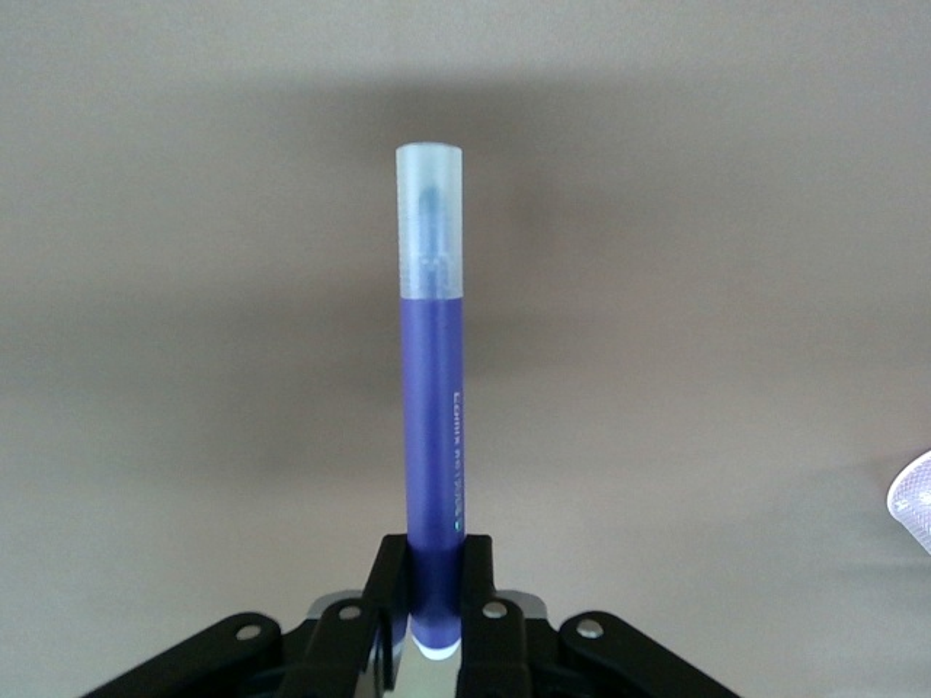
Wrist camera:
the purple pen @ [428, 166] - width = 1.4 cm.
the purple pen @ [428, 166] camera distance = 13.1 cm.
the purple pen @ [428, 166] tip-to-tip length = 13.1 cm.
